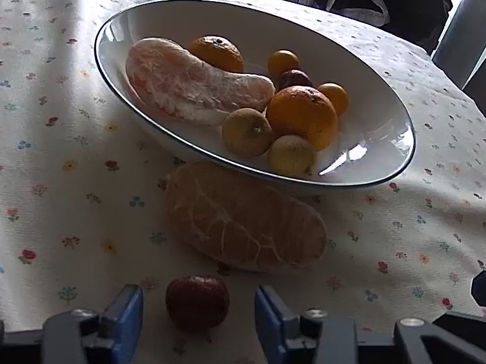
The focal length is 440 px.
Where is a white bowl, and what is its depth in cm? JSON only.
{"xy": [378, 128], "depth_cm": 27.8}
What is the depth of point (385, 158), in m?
0.244
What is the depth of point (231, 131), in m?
0.236
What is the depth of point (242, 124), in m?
0.235
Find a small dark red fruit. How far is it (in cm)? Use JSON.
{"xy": [196, 302], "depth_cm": 16.3}
